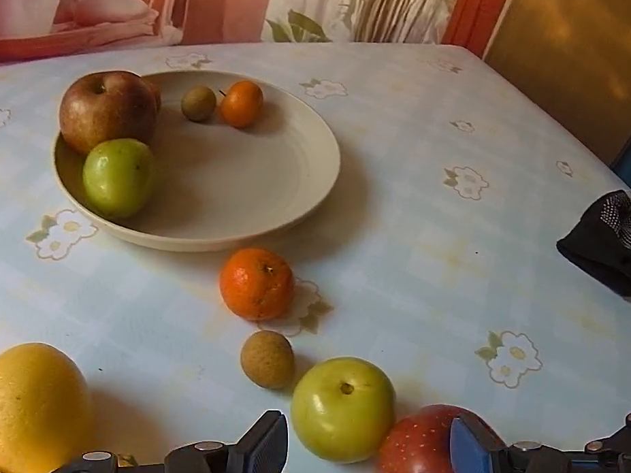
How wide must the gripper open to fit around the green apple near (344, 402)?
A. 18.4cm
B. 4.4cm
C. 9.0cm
B
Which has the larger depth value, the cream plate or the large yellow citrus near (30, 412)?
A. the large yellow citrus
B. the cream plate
B
